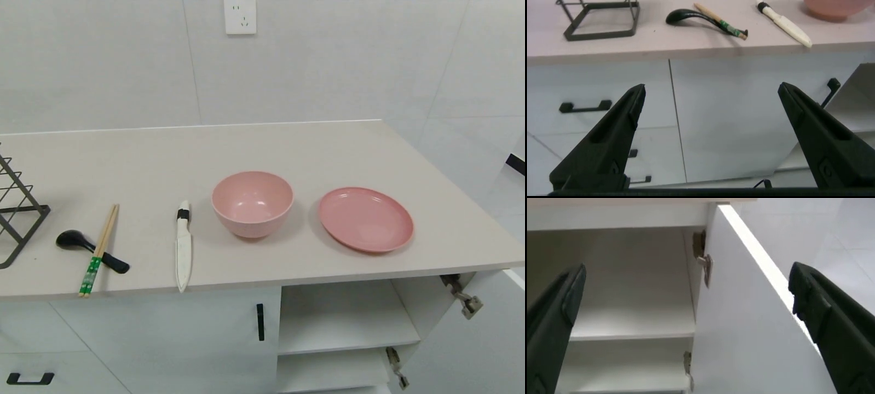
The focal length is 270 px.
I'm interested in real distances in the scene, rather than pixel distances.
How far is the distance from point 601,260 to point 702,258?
0.407m

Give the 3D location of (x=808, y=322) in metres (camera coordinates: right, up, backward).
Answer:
(0.043, -0.011, -0.115)

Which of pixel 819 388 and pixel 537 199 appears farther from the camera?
pixel 537 199

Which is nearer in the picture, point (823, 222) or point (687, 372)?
point (687, 372)

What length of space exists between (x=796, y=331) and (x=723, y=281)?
0.517 feet

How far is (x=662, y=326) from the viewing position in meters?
0.608

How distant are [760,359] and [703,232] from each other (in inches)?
8.51

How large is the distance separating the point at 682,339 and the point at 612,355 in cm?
22.5

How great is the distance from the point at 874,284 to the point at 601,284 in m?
1.222

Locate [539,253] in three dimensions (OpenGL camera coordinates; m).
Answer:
(-0.467, 0.119, -0.719)

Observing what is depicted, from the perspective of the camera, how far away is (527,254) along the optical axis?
71.2 centimetres

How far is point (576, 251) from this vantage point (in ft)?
2.408

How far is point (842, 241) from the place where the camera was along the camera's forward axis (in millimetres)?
1472

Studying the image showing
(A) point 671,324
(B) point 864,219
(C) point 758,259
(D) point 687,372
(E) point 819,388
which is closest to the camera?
(E) point 819,388

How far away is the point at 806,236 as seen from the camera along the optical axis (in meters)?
1.192

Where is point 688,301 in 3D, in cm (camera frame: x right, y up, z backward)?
(-3.3, -1.2, -65.6)

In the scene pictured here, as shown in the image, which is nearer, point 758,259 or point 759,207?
point 758,259

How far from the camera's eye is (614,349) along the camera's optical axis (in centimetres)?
82.9

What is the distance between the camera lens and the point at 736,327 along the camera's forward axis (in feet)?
1.164

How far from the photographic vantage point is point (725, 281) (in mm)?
363

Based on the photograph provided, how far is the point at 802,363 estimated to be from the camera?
0.748 ft

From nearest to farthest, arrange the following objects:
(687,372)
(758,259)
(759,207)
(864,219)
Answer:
(758,259)
(687,372)
(759,207)
(864,219)

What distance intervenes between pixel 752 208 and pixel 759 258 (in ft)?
2.720
